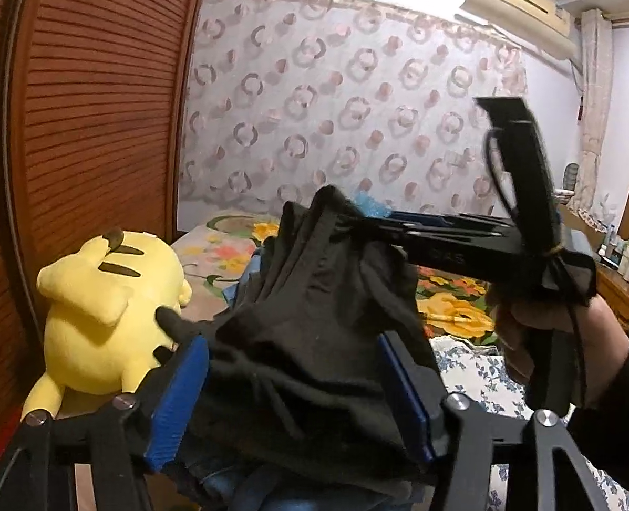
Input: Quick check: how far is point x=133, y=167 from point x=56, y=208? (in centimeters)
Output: 33.5 centimeters
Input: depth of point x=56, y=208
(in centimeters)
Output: 52.0 centimeters
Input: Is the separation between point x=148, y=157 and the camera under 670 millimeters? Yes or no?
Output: no
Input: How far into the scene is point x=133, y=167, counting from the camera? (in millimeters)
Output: 816 millimeters
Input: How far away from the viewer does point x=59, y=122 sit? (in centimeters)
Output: 46.1 centimeters
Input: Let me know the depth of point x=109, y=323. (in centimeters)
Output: 36.5 centimeters
